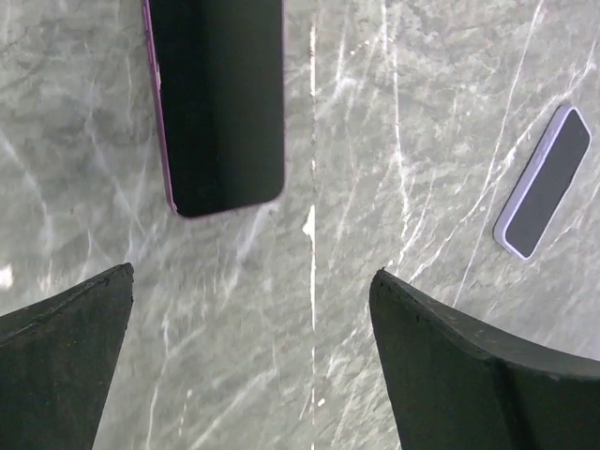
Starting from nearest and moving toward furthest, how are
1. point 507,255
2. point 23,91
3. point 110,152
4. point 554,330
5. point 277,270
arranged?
point 23,91 → point 110,152 → point 277,270 → point 507,255 → point 554,330

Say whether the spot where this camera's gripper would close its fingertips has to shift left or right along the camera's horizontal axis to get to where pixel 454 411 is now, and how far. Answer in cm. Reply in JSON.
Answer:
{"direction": "right", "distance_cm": 5.0}

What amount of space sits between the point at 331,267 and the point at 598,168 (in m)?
0.417

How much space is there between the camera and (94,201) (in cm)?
19.1

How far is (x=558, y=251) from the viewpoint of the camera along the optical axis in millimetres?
525

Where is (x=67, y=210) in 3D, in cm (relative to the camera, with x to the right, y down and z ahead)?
(-11.2, -0.7, 18.5)

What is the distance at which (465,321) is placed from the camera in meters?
0.099

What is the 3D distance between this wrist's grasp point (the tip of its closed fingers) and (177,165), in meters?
0.086

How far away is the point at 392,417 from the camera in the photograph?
1.363 ft

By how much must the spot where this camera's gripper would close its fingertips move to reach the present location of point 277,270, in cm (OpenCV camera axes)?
(0.3, 1.2, 12.3)

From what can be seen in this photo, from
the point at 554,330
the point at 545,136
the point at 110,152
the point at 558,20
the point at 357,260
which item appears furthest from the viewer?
the point at 554,330

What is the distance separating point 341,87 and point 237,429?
0.824 ft

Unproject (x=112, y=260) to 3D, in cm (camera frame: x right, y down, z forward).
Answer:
(-9.8, 1.8, 20.4)

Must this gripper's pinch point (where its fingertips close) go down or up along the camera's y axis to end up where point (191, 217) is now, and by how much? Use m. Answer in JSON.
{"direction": "up", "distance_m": 0.022}

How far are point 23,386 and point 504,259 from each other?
0.464 metres

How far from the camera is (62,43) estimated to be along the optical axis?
16.5 cm

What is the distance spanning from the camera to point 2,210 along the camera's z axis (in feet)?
0.554

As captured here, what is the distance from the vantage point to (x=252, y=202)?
23.6cm

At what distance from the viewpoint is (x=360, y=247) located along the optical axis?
312 mm

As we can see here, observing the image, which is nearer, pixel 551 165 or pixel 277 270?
pixel 277 270

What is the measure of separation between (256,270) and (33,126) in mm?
148

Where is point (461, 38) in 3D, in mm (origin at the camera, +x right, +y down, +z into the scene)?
(119, -138, 309)

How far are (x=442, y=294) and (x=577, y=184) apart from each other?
0.798 ft

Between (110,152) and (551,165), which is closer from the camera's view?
(110,152)

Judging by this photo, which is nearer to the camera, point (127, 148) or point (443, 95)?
point (127, 148)

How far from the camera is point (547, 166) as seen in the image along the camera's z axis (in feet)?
1.369

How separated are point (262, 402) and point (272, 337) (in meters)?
0.056
